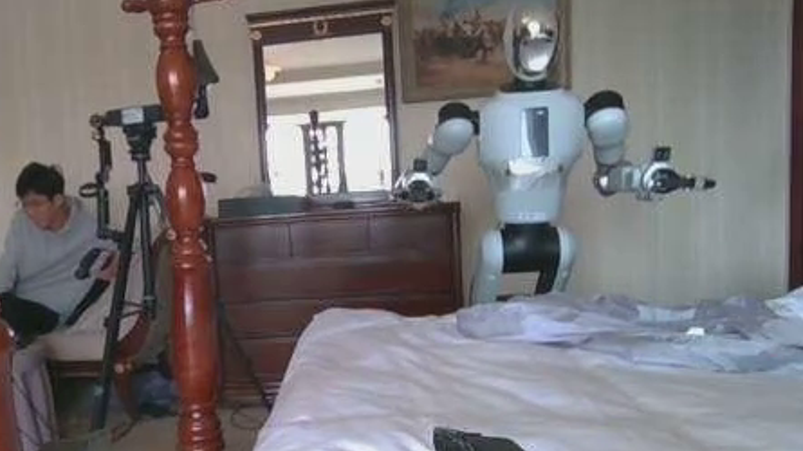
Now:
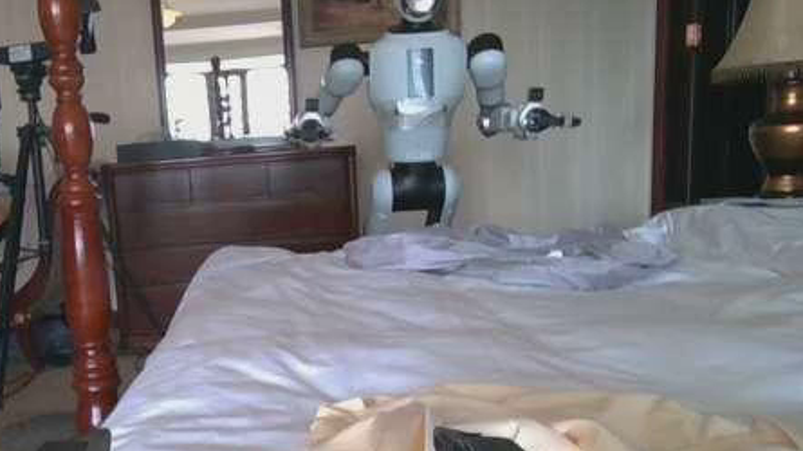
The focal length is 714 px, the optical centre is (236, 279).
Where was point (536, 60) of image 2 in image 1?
[655, 113]
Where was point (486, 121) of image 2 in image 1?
[603, 180]
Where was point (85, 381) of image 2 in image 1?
[190, 444]
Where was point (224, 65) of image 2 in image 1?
[322, 118]
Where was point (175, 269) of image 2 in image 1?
[273, 324]
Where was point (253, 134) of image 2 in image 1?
[351, 187]
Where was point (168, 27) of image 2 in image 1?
[269, 83]
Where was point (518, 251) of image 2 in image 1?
[651, 326]
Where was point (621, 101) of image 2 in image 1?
[752, 156]
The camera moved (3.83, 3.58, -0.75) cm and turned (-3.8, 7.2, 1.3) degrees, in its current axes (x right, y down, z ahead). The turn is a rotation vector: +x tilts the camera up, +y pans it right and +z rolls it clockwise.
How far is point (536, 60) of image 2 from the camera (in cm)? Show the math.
Match in image 1: (655, 113)
Lens distortion: small
Without the rotation = (655, 113) rotated by (3.8, -7.2, -1.3) degrees = (544, 66)
Parallax in x = 544 − 536 = 8 px, too small to triangulate
Estimated depth ≈ 356.7 cm
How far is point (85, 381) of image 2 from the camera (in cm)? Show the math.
Match in image 1: (190, 444)
Lens distortion: small
Without the rotation = (190, 444) rotated by (3.8, -7.2, -1.3) degrees = (103, 399)
Parallax in x = 103 − 85 = 18 px
Pixels from centre = 103 − 236 = -133 px
Depth = (focal length × move right − pixels from centre × move ahead) / parallax = (714 × 3.83 − (-133) × (-0.75)) / 18 = (2734.62 − 99.75) / 18 = 2634.87 / 18 = 146.4 cm
